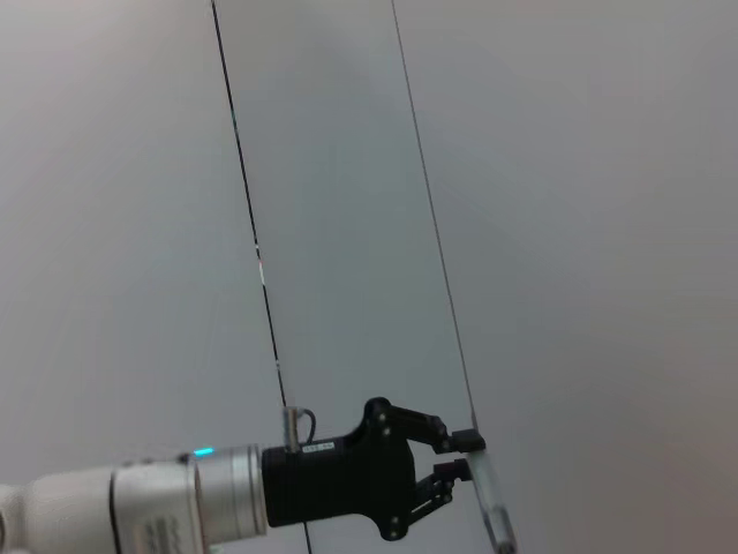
[request] camera to the point at (51, 64) distance pls
Use m.
[reply] 0.953
[request] Which of the point at (126, 35) and the point at (668, 185) is the camera farther from?
[reply] point at (126, 35)
[request] In this picture, how far from the camera is the point at (243, 154), in m?
[reply] 1.088
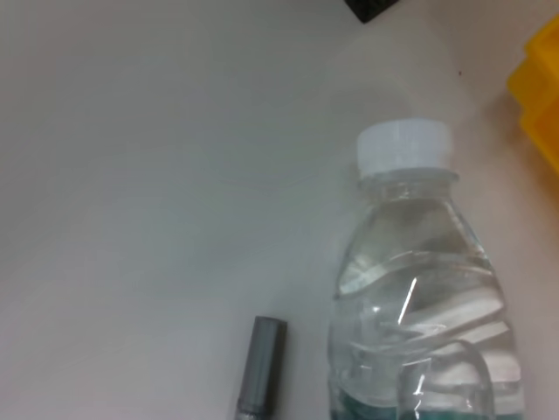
[request] camera to the point at (273, 230) distance pls
Use m.
[reply] 0.207
[request] In this picture, how far from the camera is the point at (272, 325), in m?
[reply] 0.193
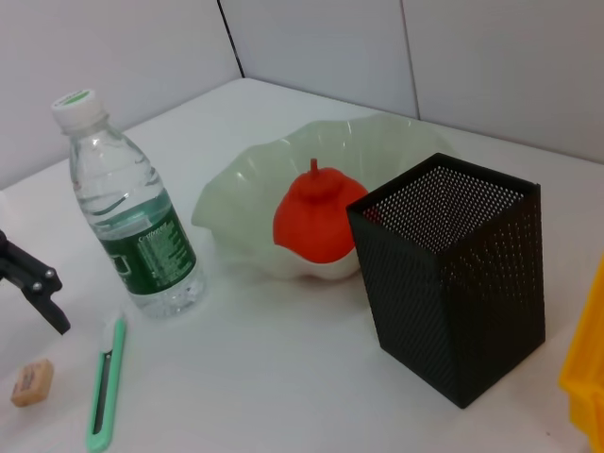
[request] camera to the point at (104, 268) distance pls
Use m.
[reply] 0.542
[request] In this picture, how far from the camera is the point at (247, 362), in m?
[reply] 0.391
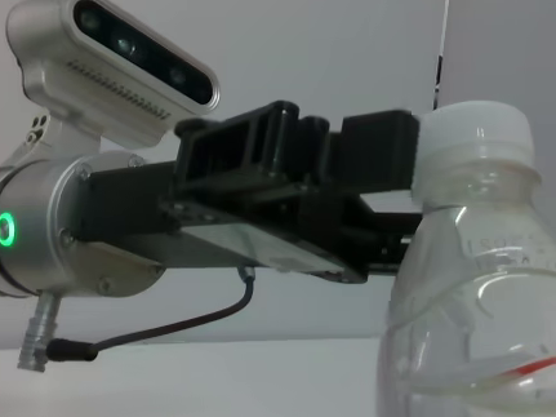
[request] camera to the point at (234, 395) distance pls
Use m.
[reply] 0.696
[request] In this picture, how far from the camera is the point at (93, 84), in m?
[reply] 0.286
